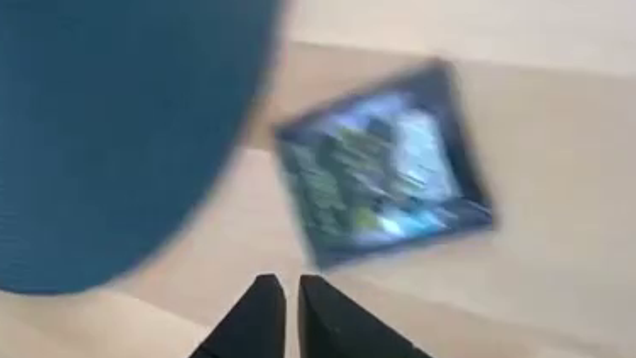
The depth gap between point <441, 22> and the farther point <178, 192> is 5 centimeters.
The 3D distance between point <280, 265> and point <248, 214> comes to 3 centimeters.
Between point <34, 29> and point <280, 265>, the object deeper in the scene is point <34, 29>.
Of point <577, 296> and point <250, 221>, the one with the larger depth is point <250, 221>.
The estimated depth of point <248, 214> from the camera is 25 centimeters.
